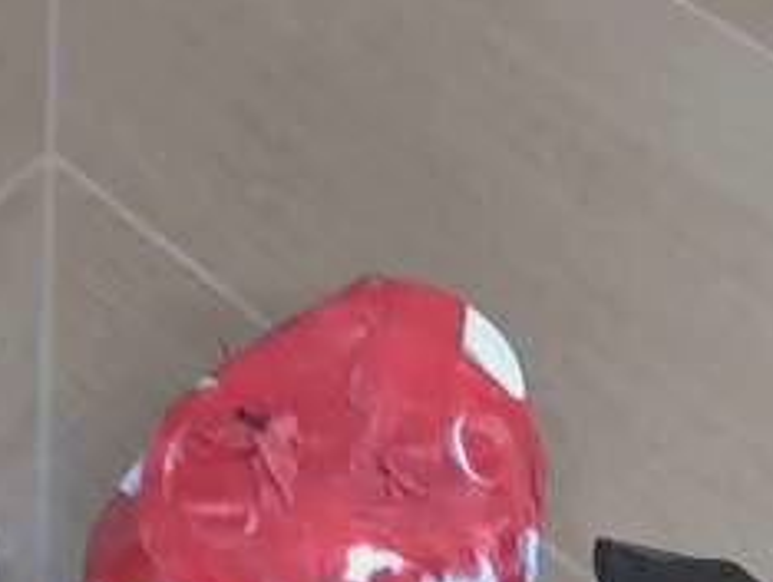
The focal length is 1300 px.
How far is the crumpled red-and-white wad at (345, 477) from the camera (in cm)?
21.8
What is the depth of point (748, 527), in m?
0.243
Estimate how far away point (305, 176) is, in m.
0.283
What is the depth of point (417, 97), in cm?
29.8
